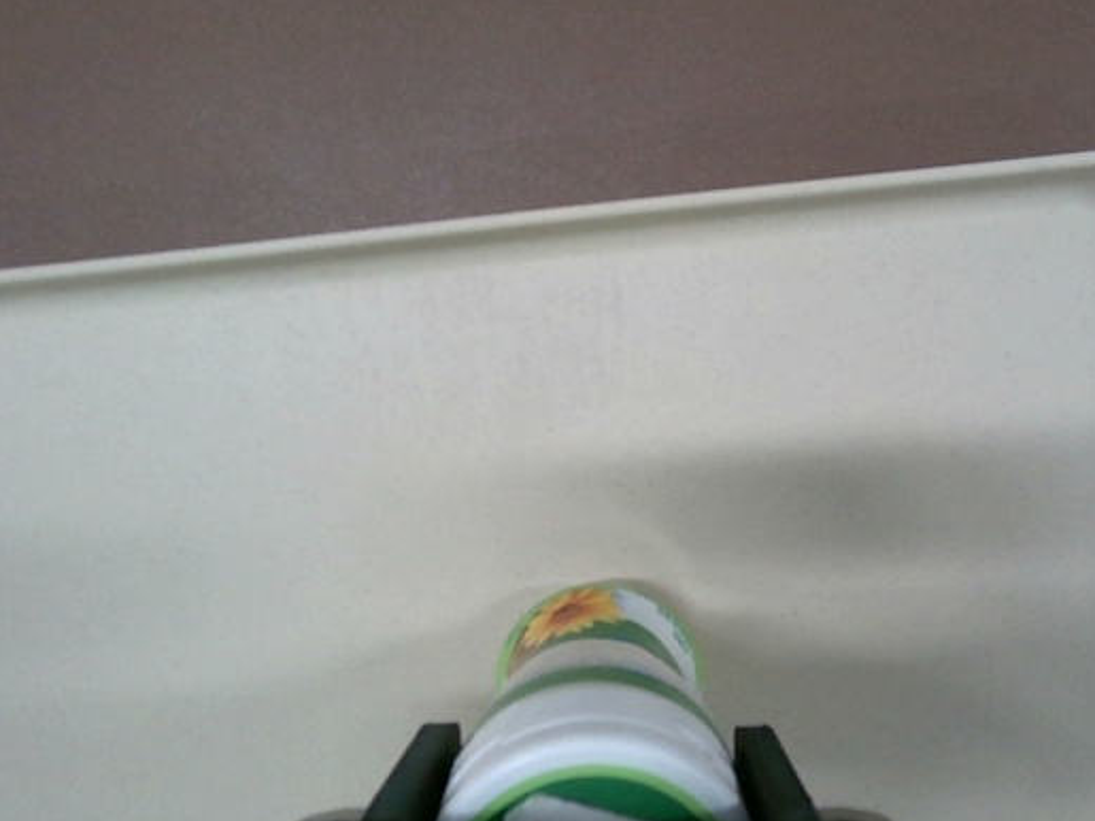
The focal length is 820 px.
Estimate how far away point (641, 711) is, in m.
0.133
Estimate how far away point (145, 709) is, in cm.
22.3
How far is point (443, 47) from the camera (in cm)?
20.1
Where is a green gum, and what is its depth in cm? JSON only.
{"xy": [590, 811], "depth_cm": 12.4}
